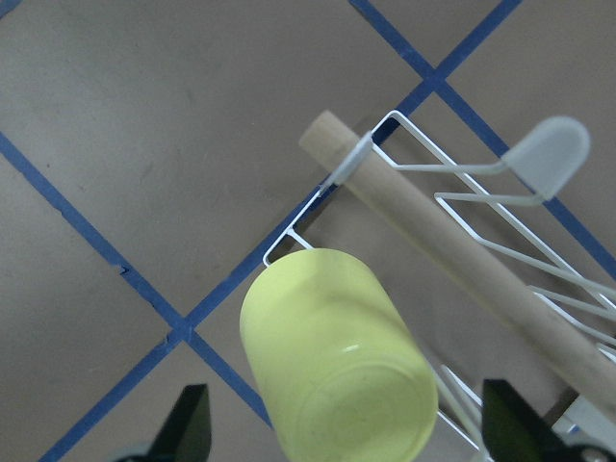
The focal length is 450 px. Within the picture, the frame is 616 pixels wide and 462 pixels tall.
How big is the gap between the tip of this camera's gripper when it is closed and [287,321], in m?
0.034

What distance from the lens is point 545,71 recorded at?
29.9cm

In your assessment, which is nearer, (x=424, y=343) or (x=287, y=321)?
(x=287, y=321)

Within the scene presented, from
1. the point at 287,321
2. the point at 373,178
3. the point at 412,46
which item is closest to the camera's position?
the point at 373,178

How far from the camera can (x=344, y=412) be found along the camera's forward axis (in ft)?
0.490

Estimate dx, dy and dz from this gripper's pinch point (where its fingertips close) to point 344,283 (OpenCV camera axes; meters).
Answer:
(0.003, -0.036, 0.028)

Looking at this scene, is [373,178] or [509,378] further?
[509,378]

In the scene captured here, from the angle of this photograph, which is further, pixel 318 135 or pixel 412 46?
pixel 412 46

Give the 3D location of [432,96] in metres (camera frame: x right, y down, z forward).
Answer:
(0.082, -0.090, 0.301)

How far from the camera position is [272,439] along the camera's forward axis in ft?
1.012

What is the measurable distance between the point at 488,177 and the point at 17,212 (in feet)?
1.053

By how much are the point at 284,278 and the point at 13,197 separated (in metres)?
0.222

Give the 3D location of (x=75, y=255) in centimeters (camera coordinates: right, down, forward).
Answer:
(-16.0, 1.7, 30.6)

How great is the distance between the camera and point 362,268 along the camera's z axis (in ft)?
0.722

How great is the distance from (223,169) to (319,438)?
0.655 feet

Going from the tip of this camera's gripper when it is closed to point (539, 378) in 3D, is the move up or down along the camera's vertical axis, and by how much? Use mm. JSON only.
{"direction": "down", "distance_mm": 44}

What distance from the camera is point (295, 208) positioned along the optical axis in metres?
0.303

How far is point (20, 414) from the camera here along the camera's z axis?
0.310m

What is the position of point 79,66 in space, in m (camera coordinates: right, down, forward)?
(-0.156, -0.111, 0.302)

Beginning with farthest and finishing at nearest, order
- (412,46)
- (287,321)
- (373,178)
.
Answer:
(412,46)
(287,321)
(373,178)

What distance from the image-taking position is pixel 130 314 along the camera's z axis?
307 millimetres

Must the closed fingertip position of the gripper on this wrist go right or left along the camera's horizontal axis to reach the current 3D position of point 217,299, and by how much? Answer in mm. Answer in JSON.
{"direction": "left", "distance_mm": 75}

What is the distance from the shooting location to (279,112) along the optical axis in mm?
302

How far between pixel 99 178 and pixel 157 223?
0.050 meters

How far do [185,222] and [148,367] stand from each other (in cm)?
10.3

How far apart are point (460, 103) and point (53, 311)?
311mm

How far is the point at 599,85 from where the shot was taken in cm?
29.9
